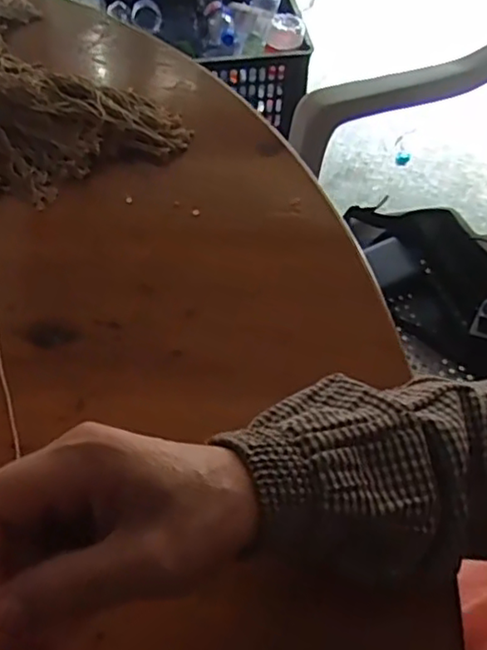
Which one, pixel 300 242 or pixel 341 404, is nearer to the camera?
pixel 341 404

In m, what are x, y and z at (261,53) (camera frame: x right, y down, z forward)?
(0.041, -0.633, 1.477)

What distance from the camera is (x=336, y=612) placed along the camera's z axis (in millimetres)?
320

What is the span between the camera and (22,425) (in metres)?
0.38

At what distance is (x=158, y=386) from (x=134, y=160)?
210 mm

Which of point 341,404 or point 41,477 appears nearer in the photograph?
point 41,477

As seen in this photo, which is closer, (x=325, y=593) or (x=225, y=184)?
(x=325, y=593)

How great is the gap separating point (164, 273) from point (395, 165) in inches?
53.38

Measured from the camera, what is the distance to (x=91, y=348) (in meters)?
0.42

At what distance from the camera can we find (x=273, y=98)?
155.6cm

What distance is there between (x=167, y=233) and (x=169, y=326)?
87 millimetres

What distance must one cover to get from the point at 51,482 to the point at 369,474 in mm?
135

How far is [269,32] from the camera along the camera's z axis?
4.798 ft

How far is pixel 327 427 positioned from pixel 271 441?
1.06 inches

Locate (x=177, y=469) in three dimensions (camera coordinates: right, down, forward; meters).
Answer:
(-0.024, 0.052, 0.237)

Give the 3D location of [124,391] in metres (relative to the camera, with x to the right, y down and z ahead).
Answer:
(-0.075, 0.042, 0.403)

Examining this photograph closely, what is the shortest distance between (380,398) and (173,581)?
0.441 feet

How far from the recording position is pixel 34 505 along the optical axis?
0.709 feet

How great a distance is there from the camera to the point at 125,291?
0.45 meters

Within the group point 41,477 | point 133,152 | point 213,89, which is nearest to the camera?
point 41,477

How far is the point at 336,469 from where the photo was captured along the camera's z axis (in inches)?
10.67

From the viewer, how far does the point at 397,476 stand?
286 mm

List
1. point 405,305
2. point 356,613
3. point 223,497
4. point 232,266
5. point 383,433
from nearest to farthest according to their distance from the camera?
point 223,497 < point 383,433 < point 356,613 < point 232,266 < point 405,305
